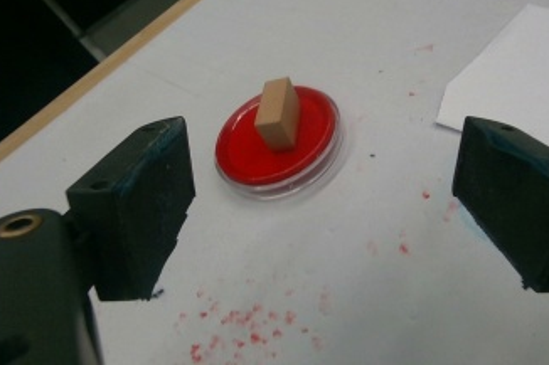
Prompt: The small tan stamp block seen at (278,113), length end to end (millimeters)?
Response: 40

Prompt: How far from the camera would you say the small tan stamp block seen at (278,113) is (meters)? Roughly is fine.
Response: 0.19

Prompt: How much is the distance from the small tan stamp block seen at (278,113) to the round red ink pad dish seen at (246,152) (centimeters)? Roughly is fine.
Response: 4

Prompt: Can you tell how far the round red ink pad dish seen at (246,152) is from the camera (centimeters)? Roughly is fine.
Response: 22

